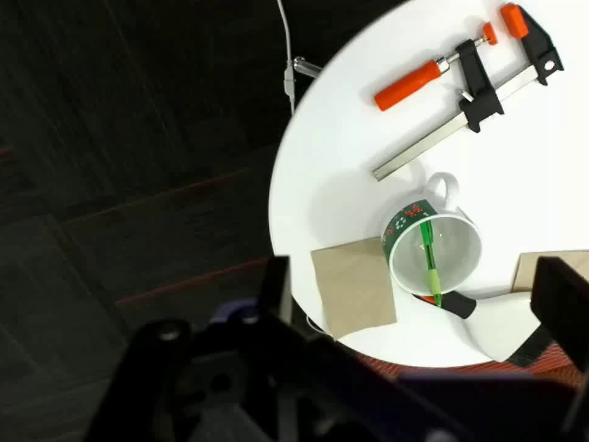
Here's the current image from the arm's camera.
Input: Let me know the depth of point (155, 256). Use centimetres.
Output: Looks like 145.7 cm.
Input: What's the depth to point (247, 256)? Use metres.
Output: Somewhere near 1.468 m.
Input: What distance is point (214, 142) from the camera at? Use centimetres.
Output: 127.2 cm from the camera.
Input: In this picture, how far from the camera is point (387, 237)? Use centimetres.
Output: 56.6 cm.
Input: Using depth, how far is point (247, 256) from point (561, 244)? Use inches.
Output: About 38.9 in.
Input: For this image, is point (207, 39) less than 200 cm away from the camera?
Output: Yes
